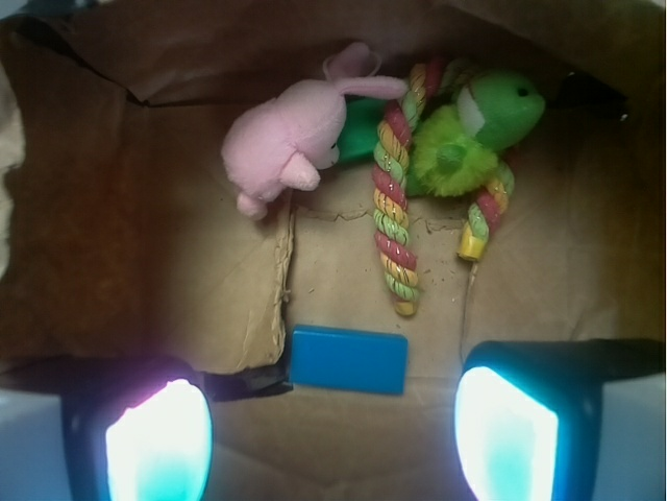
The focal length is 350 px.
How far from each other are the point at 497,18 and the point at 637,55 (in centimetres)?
5.7

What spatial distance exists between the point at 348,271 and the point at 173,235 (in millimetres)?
108

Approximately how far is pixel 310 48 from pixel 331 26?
18 millimetres

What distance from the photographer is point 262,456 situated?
0.19 meters

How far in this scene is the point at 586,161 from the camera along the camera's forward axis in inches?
7.06

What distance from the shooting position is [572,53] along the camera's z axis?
132 millimetres

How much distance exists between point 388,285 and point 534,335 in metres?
0.09

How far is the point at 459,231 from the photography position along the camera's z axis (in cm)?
19.7

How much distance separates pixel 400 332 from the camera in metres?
0.20

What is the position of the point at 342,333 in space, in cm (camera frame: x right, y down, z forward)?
(1.4, 4.4, 19.2)

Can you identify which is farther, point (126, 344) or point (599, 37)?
point (126, 344)

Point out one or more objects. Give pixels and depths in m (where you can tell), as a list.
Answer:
- blue block (348, 358): 0.189 m
- pink plush bunny (285, 141): 0.155 m
- brown paper bag (157, 261): 0.208 m
- green plush toy (475, 141): 0.154 m
- multicolored rope (392, 199)

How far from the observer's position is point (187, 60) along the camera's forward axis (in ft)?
0.56

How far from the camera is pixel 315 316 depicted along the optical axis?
0.20 m

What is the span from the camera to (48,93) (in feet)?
0.46

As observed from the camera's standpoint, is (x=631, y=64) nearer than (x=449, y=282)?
Yes

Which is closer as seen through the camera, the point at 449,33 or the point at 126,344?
the point at 449,33

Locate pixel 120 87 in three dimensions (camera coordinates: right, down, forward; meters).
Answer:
(-0.103, -0.088, 0.173)
